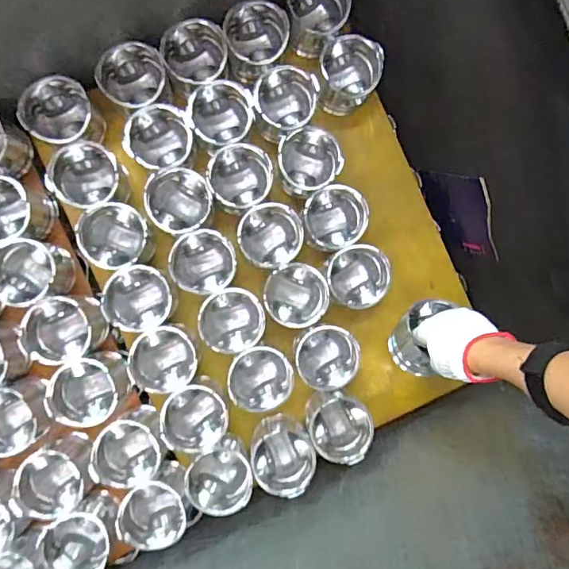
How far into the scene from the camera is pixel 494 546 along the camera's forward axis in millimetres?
453

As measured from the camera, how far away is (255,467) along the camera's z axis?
2.187ft

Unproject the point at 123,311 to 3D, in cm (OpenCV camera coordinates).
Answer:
(-23.1, 3.8, 67.7)

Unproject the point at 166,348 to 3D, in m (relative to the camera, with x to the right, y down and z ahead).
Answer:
(-0.176, 0.096, 0.704)

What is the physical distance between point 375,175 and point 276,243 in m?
0.20

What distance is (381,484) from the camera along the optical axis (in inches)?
25.41

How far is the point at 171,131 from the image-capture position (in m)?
0.69

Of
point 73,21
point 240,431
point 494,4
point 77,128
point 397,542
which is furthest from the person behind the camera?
point 240,431

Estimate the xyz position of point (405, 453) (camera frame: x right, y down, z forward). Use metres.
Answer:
(0.178, 0.247, 0.689)

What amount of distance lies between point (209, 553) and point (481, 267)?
585 mm

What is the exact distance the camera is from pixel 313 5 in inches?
27.33

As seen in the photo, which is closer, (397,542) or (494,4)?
(494,4)

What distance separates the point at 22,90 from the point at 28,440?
0.48 metres

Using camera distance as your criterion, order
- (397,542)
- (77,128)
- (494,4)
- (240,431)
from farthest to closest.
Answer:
1. (240,431)
2. (77,128)
3. (397,542)
4. (494,4)

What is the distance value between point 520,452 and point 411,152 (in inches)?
18.48

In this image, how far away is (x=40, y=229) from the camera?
2.316 feet

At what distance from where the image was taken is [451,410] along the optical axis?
728mm

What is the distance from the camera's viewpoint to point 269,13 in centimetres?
67.2

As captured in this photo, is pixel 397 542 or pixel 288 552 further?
pixel 288 552

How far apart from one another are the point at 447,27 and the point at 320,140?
213mm

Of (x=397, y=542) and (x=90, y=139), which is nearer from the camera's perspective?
(x=397, y=542)

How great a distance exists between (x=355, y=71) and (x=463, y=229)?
299mm

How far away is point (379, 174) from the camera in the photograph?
0.75 m
